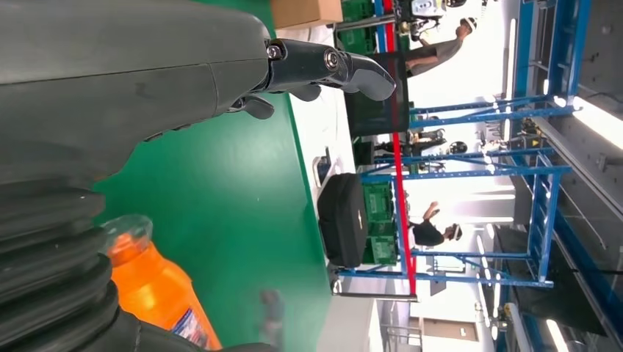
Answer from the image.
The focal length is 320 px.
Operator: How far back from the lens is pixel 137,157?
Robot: Roughly 351 millimeters
